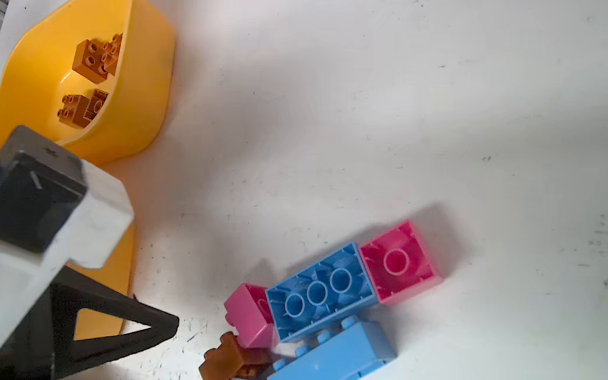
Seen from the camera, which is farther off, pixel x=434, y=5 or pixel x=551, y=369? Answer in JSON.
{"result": "pixel x=434, y=5"}
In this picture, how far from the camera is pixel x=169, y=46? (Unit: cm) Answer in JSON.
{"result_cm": 38.7}
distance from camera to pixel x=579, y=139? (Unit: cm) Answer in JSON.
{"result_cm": 20.8}
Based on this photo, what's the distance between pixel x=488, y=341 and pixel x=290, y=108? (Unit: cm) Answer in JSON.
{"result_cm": 19.3}
